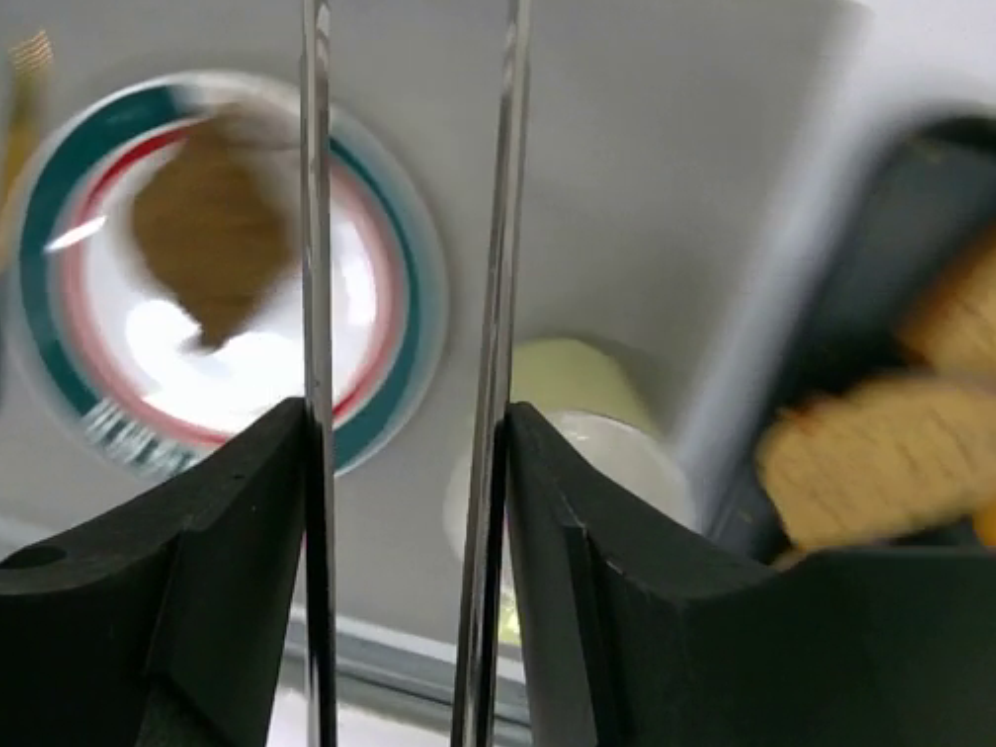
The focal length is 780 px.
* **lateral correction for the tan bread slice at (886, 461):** right
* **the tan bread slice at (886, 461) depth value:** 13.7 inches
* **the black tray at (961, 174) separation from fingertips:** 12.6 inches
